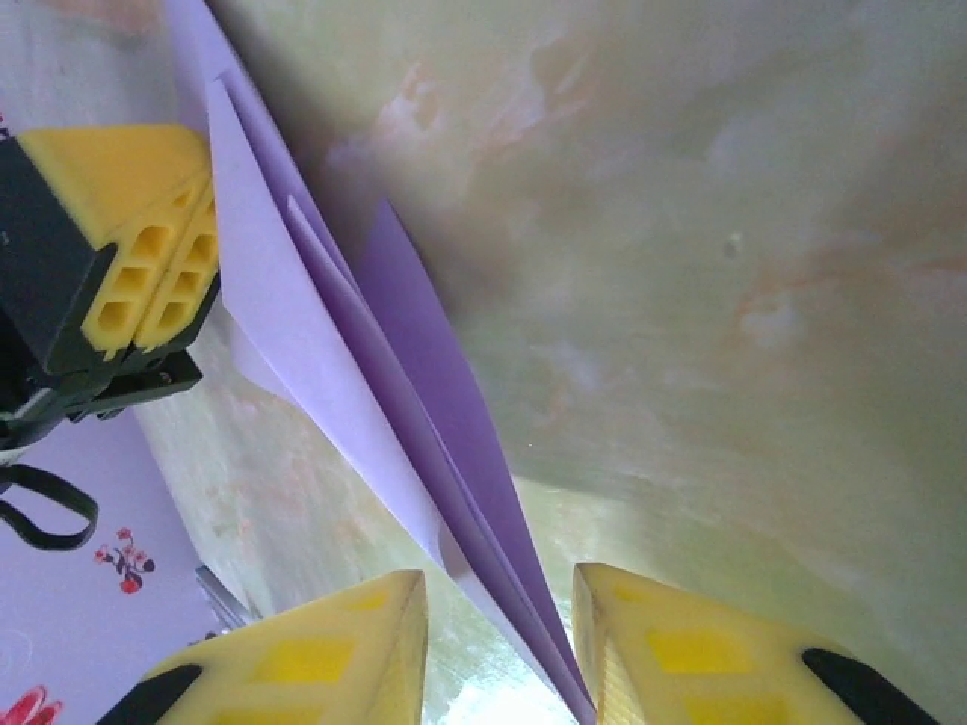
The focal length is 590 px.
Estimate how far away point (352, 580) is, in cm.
22.4
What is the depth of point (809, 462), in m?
0.07
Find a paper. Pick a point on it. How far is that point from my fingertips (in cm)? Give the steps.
Where the fingertips would meet: pixel (498, 593), depth ≈ 9.3 cm
Paper: pixel (364, 354), depth ≈ 10.5 cm
Ahead = object depth − fingertip depth = 10.5 − 9.3 = 1.2 cm
Right of the fingertips ≈ -2.4 cm
Down from the fingertips ≈ -3.8 cm
Total distance = √(ahead² + right² + down²) = √(1.2² + (-2.4)² + (-3.8)²) = 4.7 cm
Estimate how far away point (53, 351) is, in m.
0.14
